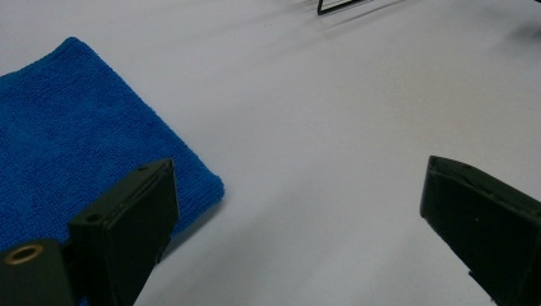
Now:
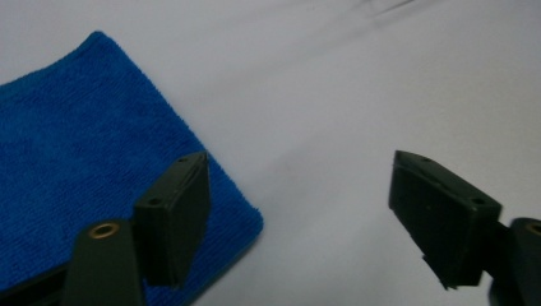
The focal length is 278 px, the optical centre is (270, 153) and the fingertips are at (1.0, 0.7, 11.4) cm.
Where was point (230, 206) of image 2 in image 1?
[192, 172]
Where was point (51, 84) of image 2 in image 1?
[27, 82]
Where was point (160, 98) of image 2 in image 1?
[129, 90]
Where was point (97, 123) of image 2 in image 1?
[70, 113]
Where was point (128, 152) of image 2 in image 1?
[98, 135]
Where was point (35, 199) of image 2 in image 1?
[6, 175]
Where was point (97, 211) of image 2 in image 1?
[67, 183]
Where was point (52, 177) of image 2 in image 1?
[24, 157]
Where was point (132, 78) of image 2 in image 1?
[103, 75]
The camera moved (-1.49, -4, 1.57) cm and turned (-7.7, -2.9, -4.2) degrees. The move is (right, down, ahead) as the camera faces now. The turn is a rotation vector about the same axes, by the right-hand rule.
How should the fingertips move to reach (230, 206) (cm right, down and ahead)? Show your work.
Same point in image 1: (192, 172)
Lens distortion: small
With the camera's turn undone = (192, 172) rotated by (7.7, 2.9, 4.2) degrees = (207, 129)
Disparity in y = 129 - 206 = -77 px
Pixels from centre = 129 - 153 = -24 px
Depth = (focal length · move down - pixels from centre · move ahead) / disparity = (278 · (-4) - (-24) · 1.57) / (-77) = (-1112 - (-37.68)) / (-77) = -1074.32 / (-77) = 14.0 cm
Right of the camera = (x - centre x) · depth / focal length = (230 - 270) · 14.0 / 278 = -2.0 cm
Down from the camera = (y - centre y) · depth / focal length = (206 - 153) · 14.0 / 278 = 2.7 cm
Offset = (right, down, depth) - fingertips = (-2.0, 2.7, 14.0) - (1.0, 0.7, 11.4) = (-3.0, 2.0, 2.6) cm
If I closed now, would that point be between the fingertips? no
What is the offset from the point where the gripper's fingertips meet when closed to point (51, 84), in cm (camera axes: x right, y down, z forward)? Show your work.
Same point in image 1: (27, 82)
Lens distortion: small
With the camera's turn undone = (27, 82) rotated by (7.7, 2.9, 4.2) degrees = (47, 27)
Disparity in y = 27 - 84 = -57 px
Pixels from centre = 27 - 153 = -126 px
Depth = (focal length · move down - pixels from centre · move ahead) / disparity = (278 · (-4) - (-126) · 1.57) / (-57) = (-1112 - (-197.82)) / (-57) = -914.18 / (-57) = 16.0 cm
Right of the camera ≈ -12.8 cm
Down from the camera ≈ -4.0 cm
Offset = (right, down, depth) - fingertips = (-12.8, -4.0, 16.0) - (1.0, 0.7, 11.4) = (-13.8, -4.7, 4.6) cm
If I closed now, would that point be between the fingertips? no
